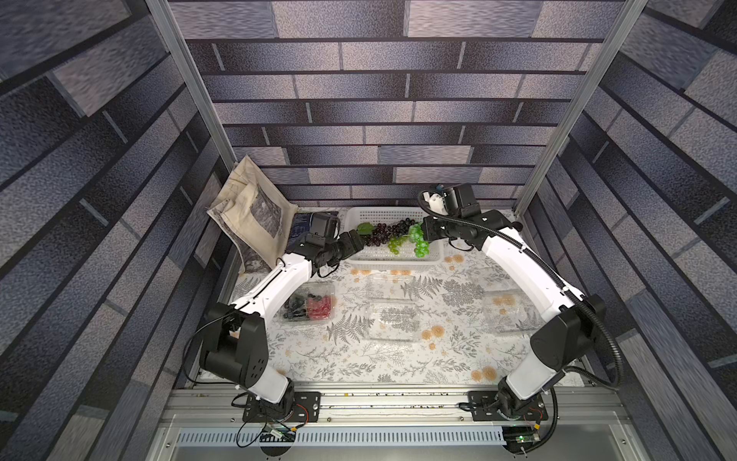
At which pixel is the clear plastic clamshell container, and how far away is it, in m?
(311, 302), 0.888 m
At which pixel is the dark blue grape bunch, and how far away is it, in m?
(295, 306), 0.879 m
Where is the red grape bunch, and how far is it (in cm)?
(320, 309), 86.7 cm
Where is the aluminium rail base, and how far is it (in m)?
(436, 423), 0.749 m
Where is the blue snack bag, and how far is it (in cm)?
(301, 223), 112.0 cm
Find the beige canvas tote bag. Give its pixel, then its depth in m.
(253, 216), 0.946 m
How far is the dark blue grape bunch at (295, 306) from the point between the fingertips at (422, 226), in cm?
46.8
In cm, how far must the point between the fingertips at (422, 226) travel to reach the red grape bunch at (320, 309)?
40.6
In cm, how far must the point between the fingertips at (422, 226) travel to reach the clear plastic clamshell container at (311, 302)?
42.4
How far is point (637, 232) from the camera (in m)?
0.707
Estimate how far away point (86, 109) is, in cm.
52.8
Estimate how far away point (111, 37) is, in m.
0.588
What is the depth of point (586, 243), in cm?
88.1
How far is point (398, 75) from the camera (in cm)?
86.5
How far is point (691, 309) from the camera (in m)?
0.590
